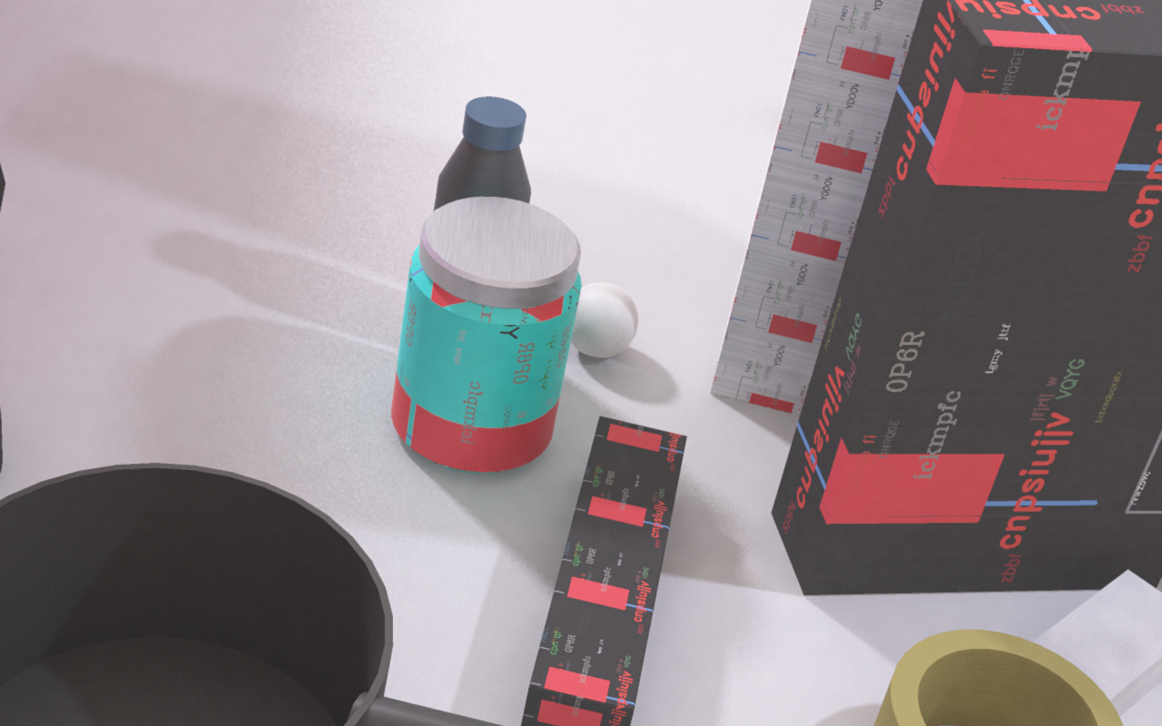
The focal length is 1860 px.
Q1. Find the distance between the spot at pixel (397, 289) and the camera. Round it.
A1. 40 inches

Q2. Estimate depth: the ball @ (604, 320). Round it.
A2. 38 inches

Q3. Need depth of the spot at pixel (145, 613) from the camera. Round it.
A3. 30 inches

